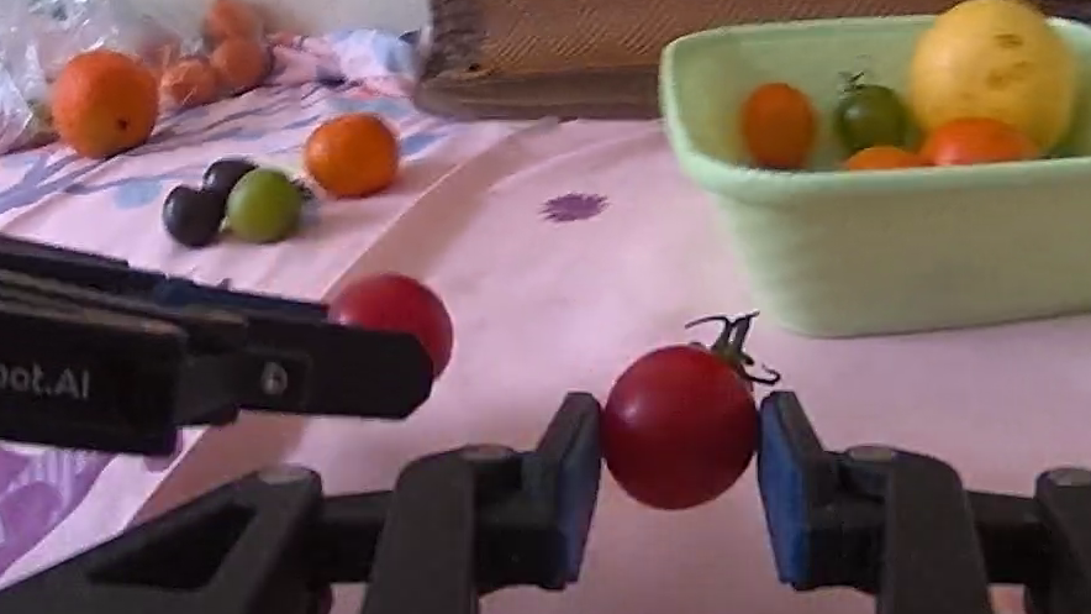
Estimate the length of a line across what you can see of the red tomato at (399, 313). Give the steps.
True size ≈ 2.7 cm
Opposite edges: (348, 285), (452, 342)
Apparent size = √((452 − 348)² + (342 − 285)²) = 119 px
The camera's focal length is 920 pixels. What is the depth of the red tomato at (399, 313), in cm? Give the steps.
Depth = focal length × true size ÷ apparent size = 920 × 2.7 ÷ 119 = 20.9 cm
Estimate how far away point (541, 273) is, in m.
0.298
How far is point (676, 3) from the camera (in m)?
0.514
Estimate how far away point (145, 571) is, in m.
0.070
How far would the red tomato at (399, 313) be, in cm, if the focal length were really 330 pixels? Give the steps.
Depth = focal length × true size ÷ apparent size = 330 × 2.7 ÷ 119 = 7.5 cm
